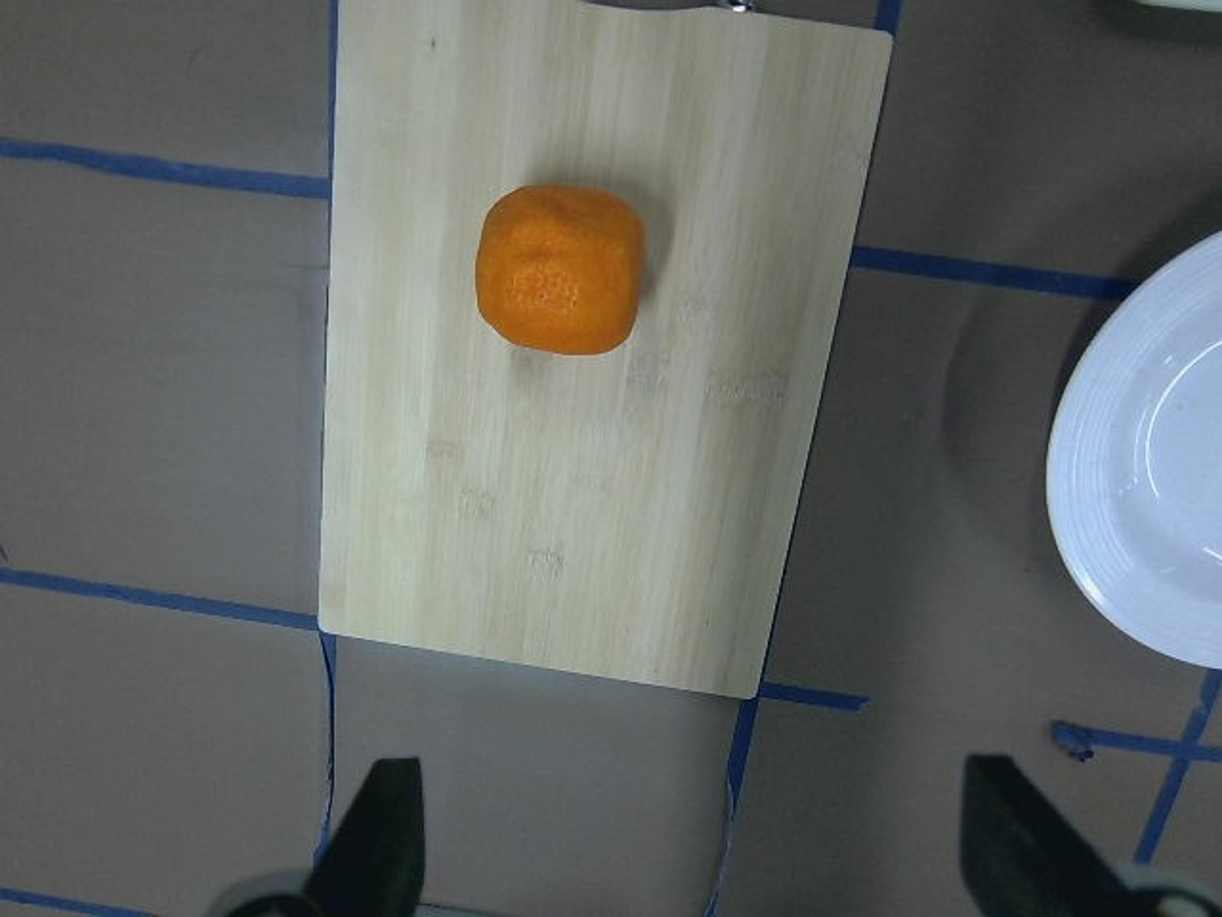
Prompt: Do you know how wide the orange is, in inches?
Response: Approximately 2.7 inches

Prompt: Say the depth of the orange. Give it in inches.
Response: Approximately 13.8 inches

